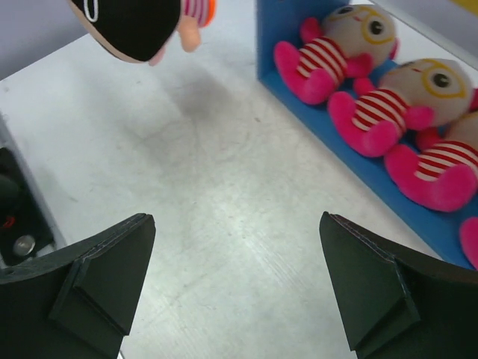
Which edge of the toy at (354,40), right or left as the camera sees it, should a person grab to hold it at the end farthest from the gripper?
Answer:
right
Which direction, left or right, would the doll at (423,93) travel in this view if relocated farther from the gripper on the same side?
Answer:
right
Suppose the photo fades out column by column, beginning on the right. Is the toy at (354,40) gone before the middle of the picture?
Answer:
yes
